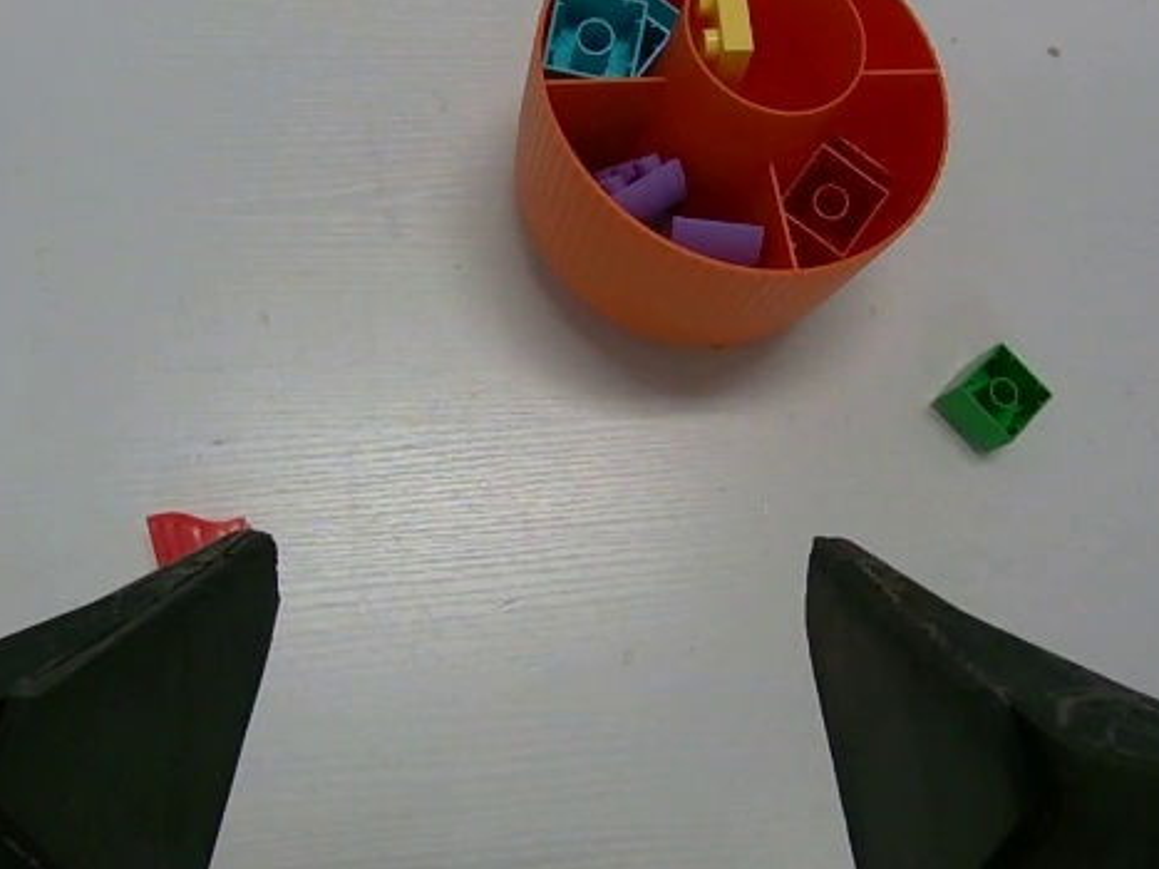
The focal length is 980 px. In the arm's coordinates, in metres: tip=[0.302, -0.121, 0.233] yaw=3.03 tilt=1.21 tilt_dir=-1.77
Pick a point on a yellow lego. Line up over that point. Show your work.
Yellow lego: pixel (720, 1)
Going straight down, the gripper lands at: (429, 675)
Error right in the picture ≈ 0.071 m
Error up in the picture ≈ 0.197 m
Picture right, in the arm's axes = (cos(yaw), sin(yaw)) = (cos(3.03), sin(3.03)) = (-0.994, 0.111)
Picture up, in the arm's axes = (-sin(yaw), cos(yaw)) = (-0.111, -0.994)
Move = error right * picture right + error up * picture up = 0.071 * (-0.994, 0.111) + 0.197 * (-0.111, -0.994) = (-0.092, -0.188) m
Goal = tip + move = (0.302, -0.121) + (-0.092, -0.188) = (0.210, -0.309) m
Length of the move = sqrt((-0.092)^2 + (-0.188)^2) = 0.209 m
Already lined up (within 0.02 m)? 0.209 >= 0.02, so no
